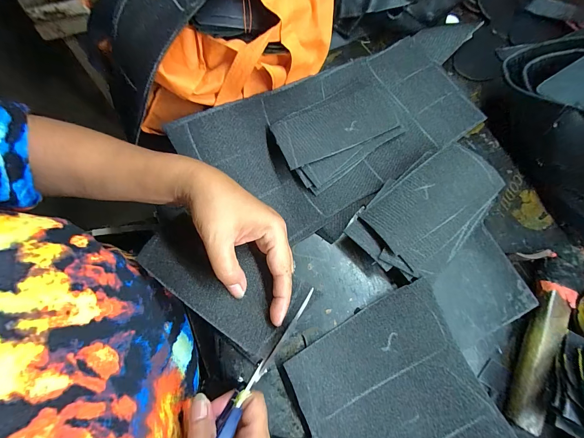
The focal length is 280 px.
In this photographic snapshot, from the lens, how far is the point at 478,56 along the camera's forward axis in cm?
49.0

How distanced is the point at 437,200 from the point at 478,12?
1.338 ft

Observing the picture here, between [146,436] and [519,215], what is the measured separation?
495mm

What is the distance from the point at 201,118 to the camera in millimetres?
348

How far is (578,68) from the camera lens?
0.36 metres

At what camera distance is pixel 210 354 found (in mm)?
322

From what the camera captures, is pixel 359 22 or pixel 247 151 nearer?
pixel 247 151

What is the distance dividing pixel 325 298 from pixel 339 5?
434 mm

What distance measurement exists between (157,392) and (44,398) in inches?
3.83

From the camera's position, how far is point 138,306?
0.25 metres

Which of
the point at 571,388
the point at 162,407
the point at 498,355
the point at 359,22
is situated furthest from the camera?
the point at 359,22

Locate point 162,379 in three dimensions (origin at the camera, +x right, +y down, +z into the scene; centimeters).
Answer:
(-11.5, 14.2, 25.2)

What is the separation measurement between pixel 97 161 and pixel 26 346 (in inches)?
6.53

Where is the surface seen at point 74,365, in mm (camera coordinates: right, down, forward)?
(-136, 91, 177)

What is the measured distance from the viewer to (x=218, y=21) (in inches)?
12.74

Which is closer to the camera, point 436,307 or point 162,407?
point 162,407

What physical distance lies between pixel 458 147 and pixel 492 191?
7.1 cm

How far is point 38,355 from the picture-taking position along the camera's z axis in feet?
0.54

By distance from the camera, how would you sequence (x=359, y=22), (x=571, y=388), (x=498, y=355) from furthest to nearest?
(x=359, y=22), (x=498, y=355), (x=571, y=388)

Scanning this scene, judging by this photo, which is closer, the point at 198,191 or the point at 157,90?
the point at 198,191

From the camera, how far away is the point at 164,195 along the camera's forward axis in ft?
0.89

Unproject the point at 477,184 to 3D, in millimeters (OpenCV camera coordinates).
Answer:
(237, -43, 362)

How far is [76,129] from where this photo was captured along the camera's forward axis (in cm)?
28.3
